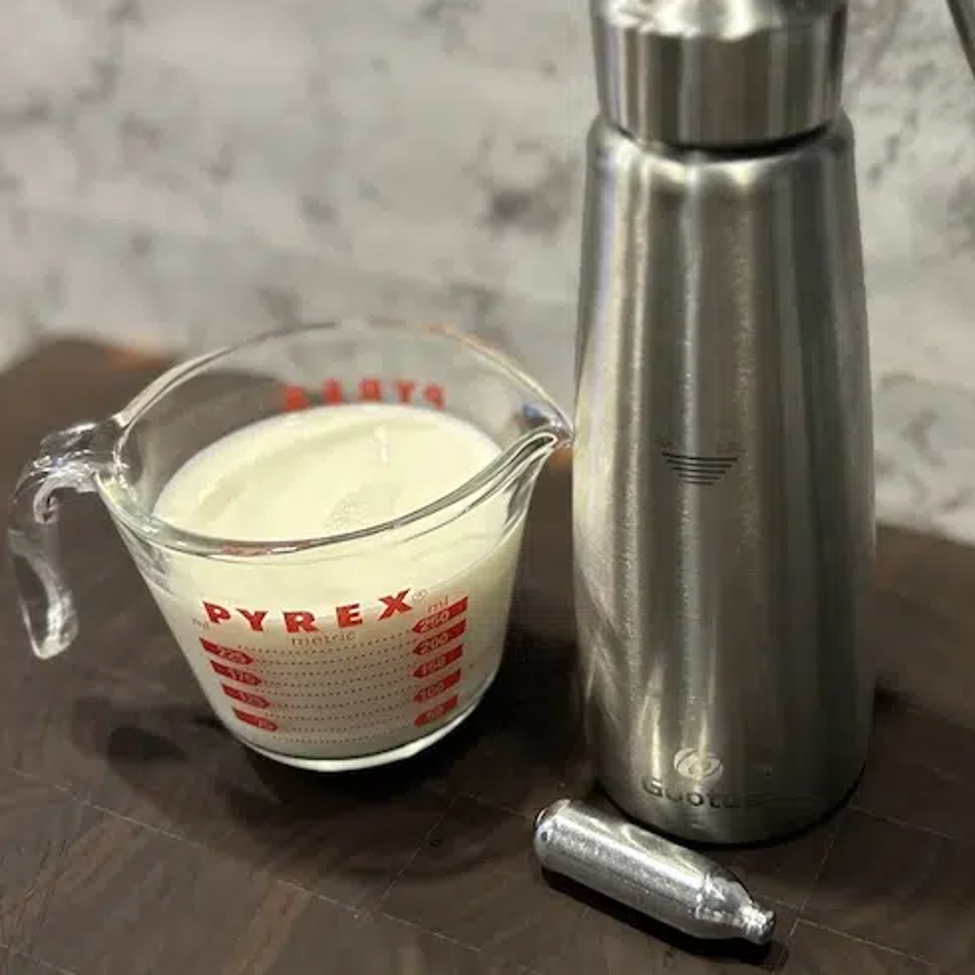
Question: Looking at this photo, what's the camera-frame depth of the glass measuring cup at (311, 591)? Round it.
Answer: ~0.59 meters

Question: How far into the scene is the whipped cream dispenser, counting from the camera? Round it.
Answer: ~0.52 meters

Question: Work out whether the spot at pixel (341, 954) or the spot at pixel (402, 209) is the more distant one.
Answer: the spot at pixel (402, 209)

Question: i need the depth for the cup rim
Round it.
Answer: ~0.57 meters

